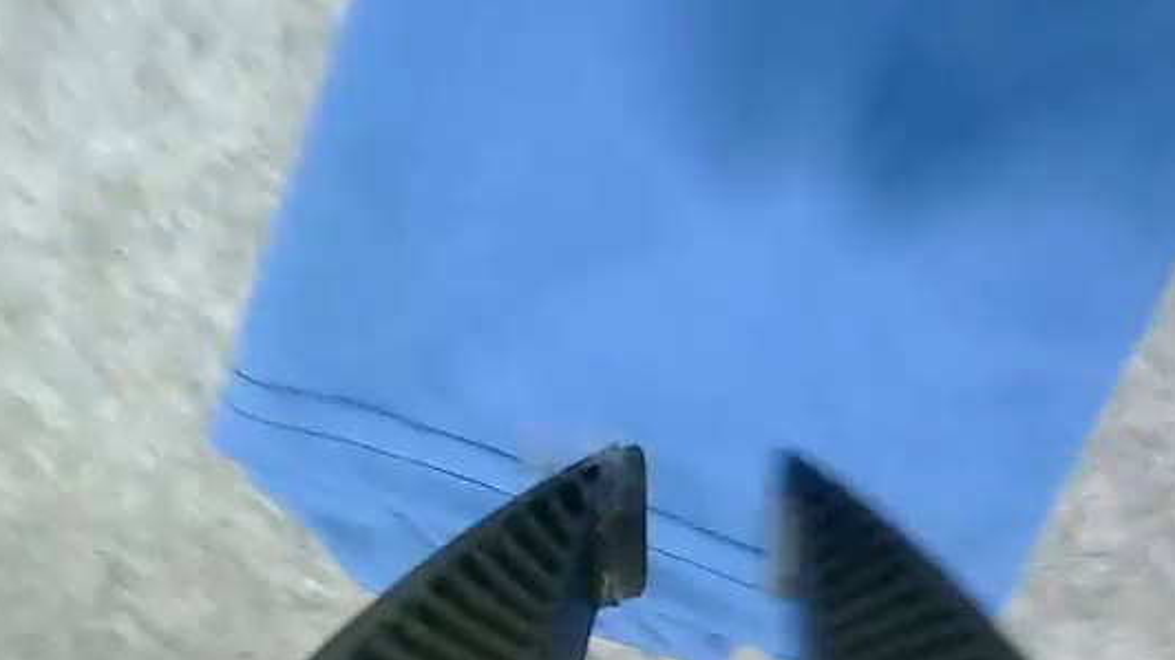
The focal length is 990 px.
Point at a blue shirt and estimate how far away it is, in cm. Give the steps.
Position in the image: (827, 162)
Endpoints: (334, 45), (1157, 298)
Apparent size = √((1157 − 334)² + (298 − 45)²) = 861 px
True size ≈ 16.0 cm
Distance from the camera = focal length × true size / apparent size = 990 × 16.0 / 861 = 18.4 cm
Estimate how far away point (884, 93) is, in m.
0.176
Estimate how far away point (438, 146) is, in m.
0.193
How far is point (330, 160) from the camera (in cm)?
19.8
